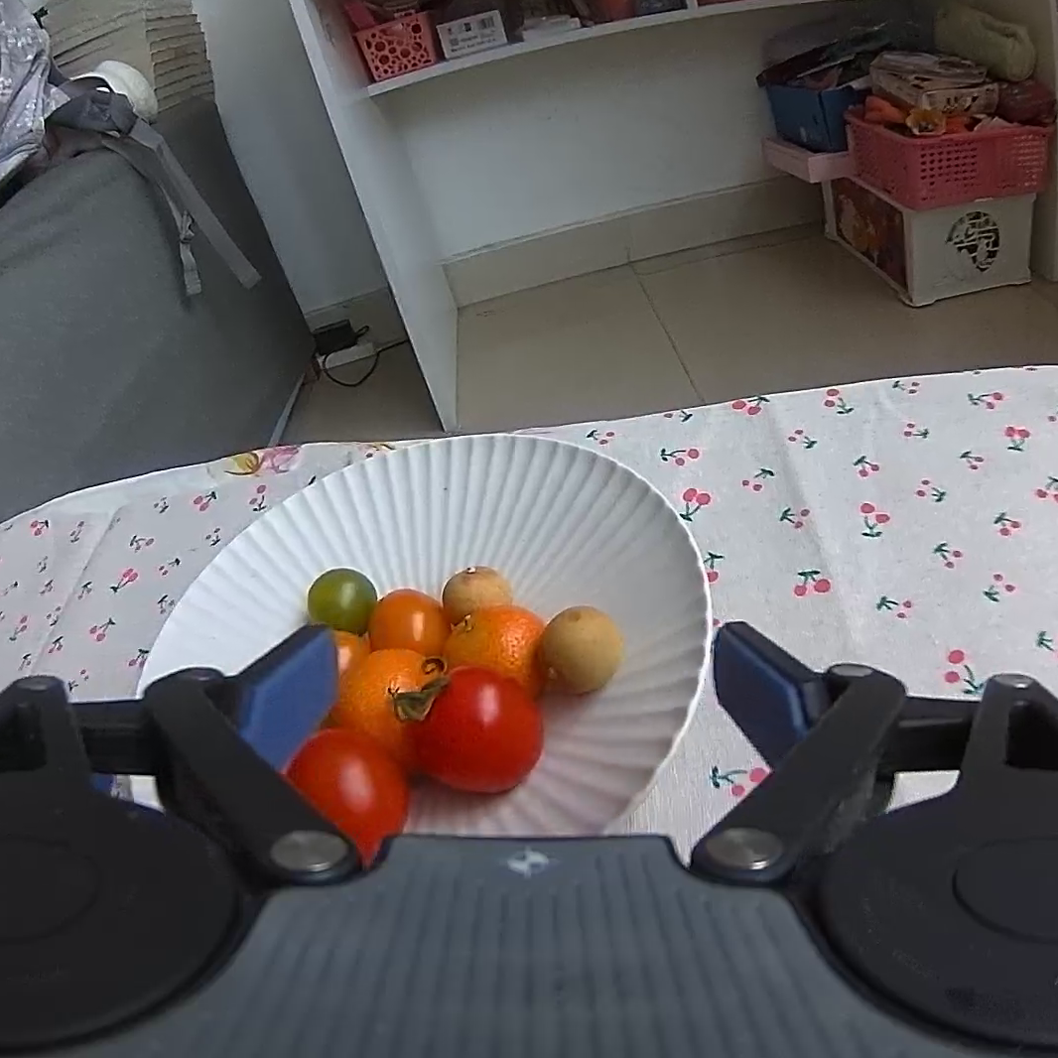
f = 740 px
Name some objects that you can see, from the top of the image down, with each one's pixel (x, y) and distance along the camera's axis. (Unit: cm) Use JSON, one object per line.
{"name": "white storage box", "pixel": [483, 31], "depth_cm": 93.7}
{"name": "pink plastic basket", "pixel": [405, 44], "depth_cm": 90.6}
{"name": "pink plastic basket", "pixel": [928, 173], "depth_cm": 81.8}
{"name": "white storage box", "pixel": [937, 254], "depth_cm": 91.1}
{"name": "white fluted bowl", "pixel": [567, 524], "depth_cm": 27.4}
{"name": "beige round fruit", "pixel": [471, 590], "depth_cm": 25.5}
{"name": "green cherry tomato", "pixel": [342, 599], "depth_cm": 26.7}
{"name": "small orange fruit", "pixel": [409, 618], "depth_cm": 25.4}
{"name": "small orange fruit", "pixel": [504, 640], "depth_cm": 22.3}
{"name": "beige round fruit", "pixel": [583, 648], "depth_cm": 20.9}
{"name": "small orange fruit", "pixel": [351, 648], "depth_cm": 24.8}
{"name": "small orange fruit", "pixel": [364, 703], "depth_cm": 21.4}
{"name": "red tomato", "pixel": [481, 731], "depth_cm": 19.1}
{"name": "red tomato", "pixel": [345, 775], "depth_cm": 18.0}

